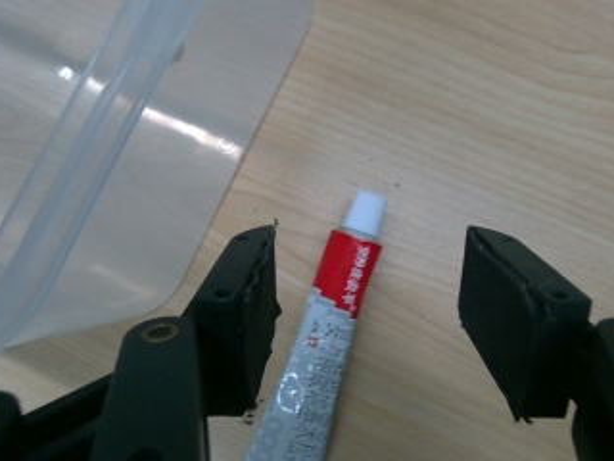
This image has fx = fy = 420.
How much distance separates the camera from the surface at (375,179), in mm? A rough figure will do. -> From the lens, the surface at (375,179) is about 180 millimeters away.
How far from the camera would you say the surface at (27,363) is, in mm? A rough figure will do. -> From the lens, the surface at (27,363) is about 180 millimeters away.
Find a tube. Give the pixel, then the depth in mm. It may not be in the frame, in which case answer 'not visible'. -> (334,317), 157 millimeters
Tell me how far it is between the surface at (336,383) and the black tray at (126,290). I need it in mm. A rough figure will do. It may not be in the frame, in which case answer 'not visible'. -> not visible
